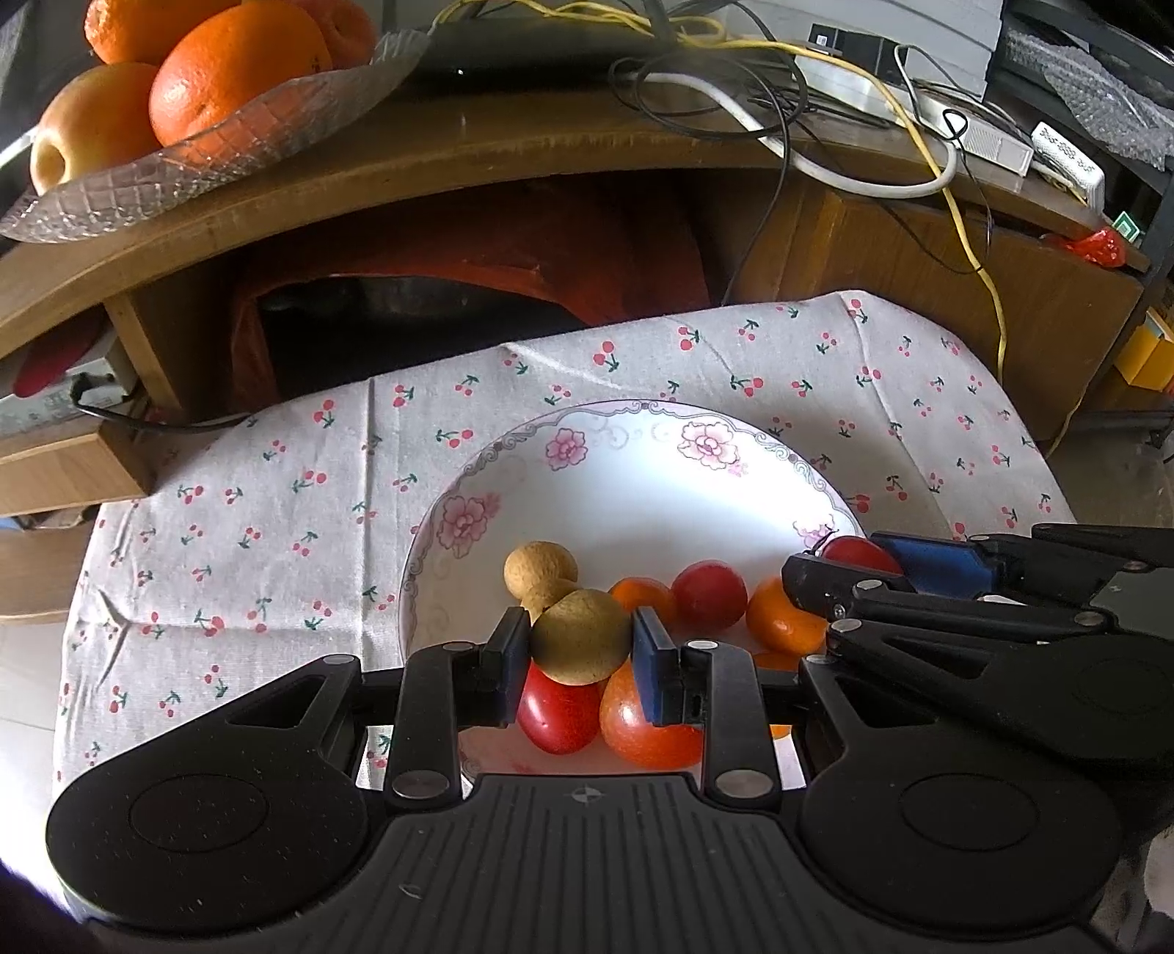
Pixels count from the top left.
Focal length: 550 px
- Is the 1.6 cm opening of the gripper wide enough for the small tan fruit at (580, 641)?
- no
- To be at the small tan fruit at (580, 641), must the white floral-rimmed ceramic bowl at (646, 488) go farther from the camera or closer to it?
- closer
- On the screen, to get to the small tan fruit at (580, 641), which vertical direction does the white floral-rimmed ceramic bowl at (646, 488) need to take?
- down
